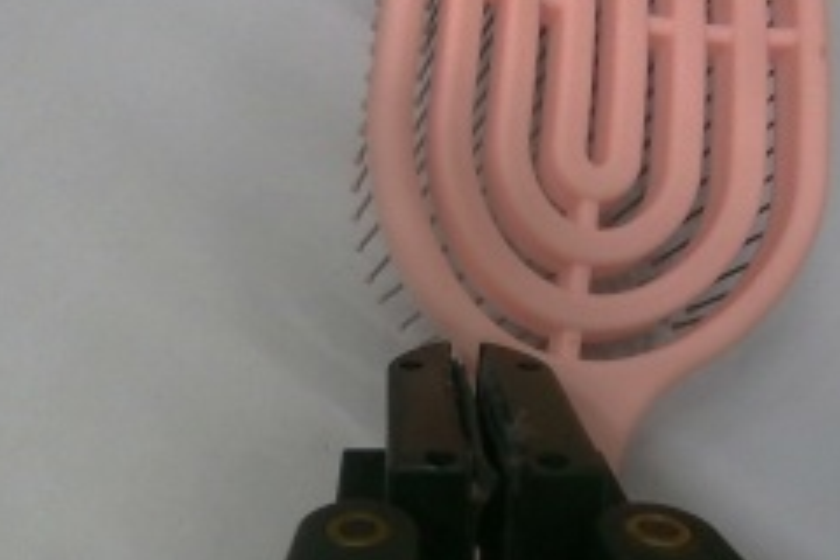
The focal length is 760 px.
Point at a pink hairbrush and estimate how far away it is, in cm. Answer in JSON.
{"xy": [593, 176], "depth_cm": 11.5}
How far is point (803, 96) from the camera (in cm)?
11.8
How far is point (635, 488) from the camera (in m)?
0.132
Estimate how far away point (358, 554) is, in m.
0.068
